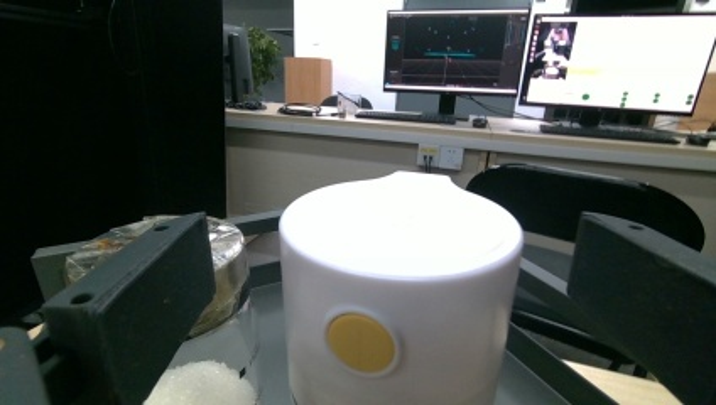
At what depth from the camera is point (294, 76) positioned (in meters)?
3.71

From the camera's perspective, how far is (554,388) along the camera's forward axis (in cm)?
22.6

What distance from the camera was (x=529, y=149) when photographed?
1.32 meters

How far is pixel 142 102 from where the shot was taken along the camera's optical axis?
133.7cm

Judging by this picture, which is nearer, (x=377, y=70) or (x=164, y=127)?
(x=164, y=127)

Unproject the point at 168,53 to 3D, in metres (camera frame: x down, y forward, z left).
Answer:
(-0.537, 1.313, 0.680)

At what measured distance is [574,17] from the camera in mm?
1394

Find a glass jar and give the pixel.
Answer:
[230, 275]

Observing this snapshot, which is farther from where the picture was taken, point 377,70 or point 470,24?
point 377,70

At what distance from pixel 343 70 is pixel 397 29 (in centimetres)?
217.8

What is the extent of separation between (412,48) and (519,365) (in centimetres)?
164.0

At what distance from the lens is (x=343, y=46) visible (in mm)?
3675

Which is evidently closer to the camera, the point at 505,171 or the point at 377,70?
the point at 505,171

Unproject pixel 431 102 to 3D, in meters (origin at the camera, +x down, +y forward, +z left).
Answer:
(-0.620, 2.268, -0.459)

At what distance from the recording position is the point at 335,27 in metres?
3.66

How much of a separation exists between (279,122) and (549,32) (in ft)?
3.76

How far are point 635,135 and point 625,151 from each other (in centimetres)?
20.9

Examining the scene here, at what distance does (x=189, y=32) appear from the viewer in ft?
4.21
